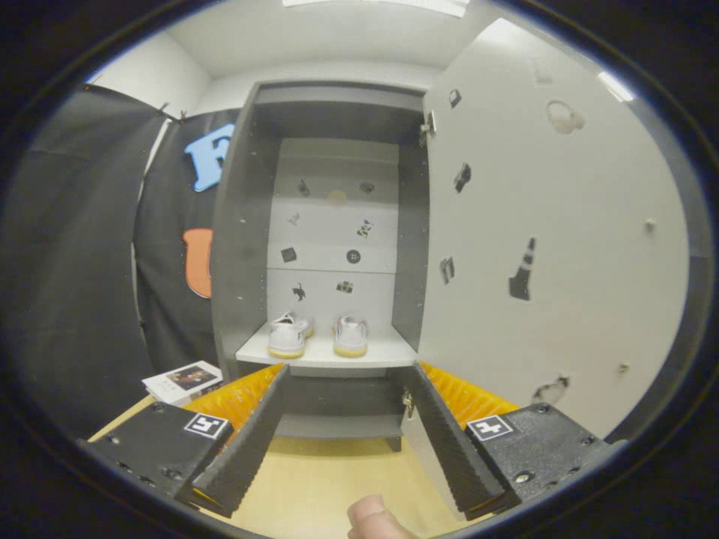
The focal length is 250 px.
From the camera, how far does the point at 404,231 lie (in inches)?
23.84

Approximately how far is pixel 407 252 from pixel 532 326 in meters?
0.416

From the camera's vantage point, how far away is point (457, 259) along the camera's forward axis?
1.021 ft

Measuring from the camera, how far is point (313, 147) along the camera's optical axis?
2.110ft

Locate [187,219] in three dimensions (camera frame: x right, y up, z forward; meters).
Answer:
(-0.658, 0.230, 0.761)

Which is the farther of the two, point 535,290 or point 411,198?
point 411,198

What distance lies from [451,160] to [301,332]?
40.8 centimetres

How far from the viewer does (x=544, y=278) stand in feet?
0.533

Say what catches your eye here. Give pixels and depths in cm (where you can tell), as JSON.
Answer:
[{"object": "wooden floor", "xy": [320, 479]}, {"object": "grey shoe cabinet", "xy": [237, 224], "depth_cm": 41.3}, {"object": "booklet", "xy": [184, 380], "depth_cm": 50.4}]

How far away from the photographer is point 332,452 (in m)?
0.418

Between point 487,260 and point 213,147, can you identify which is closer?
point 487,260

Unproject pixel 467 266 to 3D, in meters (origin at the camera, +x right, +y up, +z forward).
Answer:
(0.136, 0.005, 0.287)

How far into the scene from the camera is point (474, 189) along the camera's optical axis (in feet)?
0.884

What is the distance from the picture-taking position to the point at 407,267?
56.3 centimetres

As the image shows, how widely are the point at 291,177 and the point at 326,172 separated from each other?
100mm

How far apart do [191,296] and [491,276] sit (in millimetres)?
927

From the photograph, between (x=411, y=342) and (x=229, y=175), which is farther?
(x=411, y=342)

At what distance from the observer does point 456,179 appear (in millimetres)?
312
